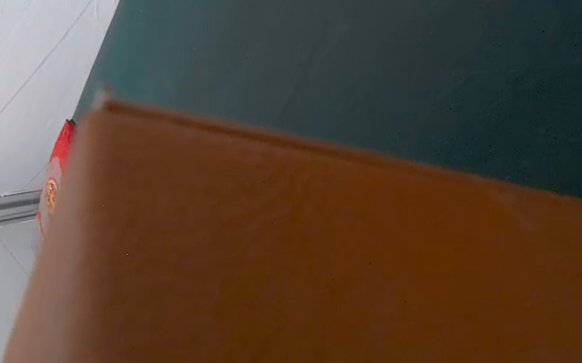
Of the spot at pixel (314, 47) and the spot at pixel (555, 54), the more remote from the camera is the spot at pixel (314, 47).
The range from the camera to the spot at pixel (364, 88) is eleven inches.
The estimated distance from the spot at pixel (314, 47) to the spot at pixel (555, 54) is five inches.
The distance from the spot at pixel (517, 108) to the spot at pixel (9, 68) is nineteen inches.
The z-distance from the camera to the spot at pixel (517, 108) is nine inches.
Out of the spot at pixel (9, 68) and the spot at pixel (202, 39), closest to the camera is the spot at pixel (202, 39).
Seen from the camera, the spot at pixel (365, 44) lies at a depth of eleven inches.
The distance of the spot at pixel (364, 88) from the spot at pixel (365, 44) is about one inch.
